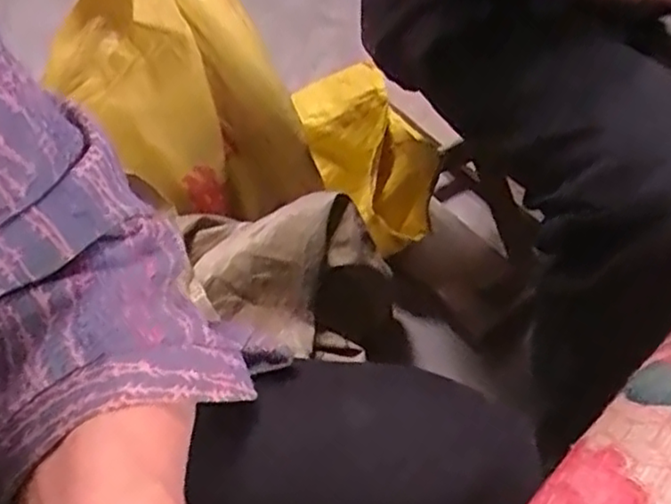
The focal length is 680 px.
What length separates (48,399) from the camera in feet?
0.80

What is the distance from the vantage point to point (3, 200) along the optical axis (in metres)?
0.25

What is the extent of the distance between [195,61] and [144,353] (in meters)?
0.48

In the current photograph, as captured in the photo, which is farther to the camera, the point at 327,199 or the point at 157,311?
the point at 327,199

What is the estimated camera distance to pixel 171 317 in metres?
0.27

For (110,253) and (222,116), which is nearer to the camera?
(110,253)

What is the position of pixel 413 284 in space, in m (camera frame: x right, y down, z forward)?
(0.108, 0.045, 0.948)

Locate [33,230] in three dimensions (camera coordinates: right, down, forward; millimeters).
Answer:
(-118, -9, 266)

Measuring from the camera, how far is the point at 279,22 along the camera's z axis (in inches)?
51.45

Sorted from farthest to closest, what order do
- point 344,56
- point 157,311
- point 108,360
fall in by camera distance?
point 344,56 > point 157,311 > point 108,360

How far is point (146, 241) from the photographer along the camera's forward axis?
303mm

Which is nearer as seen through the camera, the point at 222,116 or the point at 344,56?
the point at 222,116

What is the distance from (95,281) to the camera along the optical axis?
0.27m

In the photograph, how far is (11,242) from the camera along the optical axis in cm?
26.5

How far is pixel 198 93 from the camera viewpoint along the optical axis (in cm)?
68.3

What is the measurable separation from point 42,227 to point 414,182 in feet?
2.10

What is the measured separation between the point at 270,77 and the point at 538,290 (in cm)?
37.2

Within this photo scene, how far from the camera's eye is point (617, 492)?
0.845 ft

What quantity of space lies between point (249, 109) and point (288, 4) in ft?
2.13

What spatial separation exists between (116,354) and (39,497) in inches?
2.07

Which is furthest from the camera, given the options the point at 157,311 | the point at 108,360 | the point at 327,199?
the point at 327,199

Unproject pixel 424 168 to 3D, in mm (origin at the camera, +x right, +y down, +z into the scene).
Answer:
(110, -103, 844)

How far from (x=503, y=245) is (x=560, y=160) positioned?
20.40 inches
